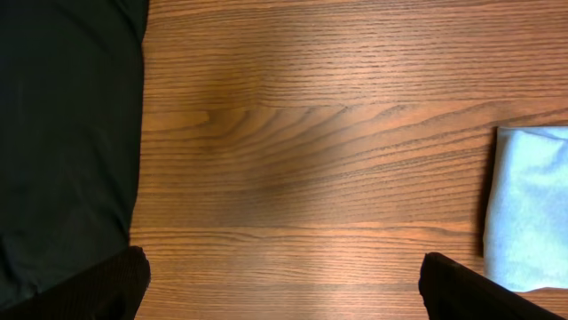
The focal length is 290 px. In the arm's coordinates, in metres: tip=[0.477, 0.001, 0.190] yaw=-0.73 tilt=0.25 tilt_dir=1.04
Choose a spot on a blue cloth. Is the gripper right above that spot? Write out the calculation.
Blue cloth: at (525, 240)
Where the gripper would land: (293, 153)
Offset right in the picture ~ 0.225 m
Offset up in the picture ~ -0.076 m
Picture right, in the arm's axes = (cos(yaw), sin(yaw)) = (cos(-0.73), sin(-0.73)) = (0.745, -0.667)
Picture up, in the arm's axes = (-sin(yaw), cos(yaw)) = (0.667, 0.745)
Move = offset right * picture right + offset up * picture up = 0.225 * (0.745, -0.667) + (-0.076) * (0.667, 0.745) = (0.117, -0.207) m
Goal = tip + move = (0.477, 0.001) + (0.117, -0.207) = (0.594, -0.206) m
Distance to move = sqrt(0.117**2 + (-0.207)**2) = 0.238 m
Lined up (within 0.02 m)? 0.238 >= 0.02, so no
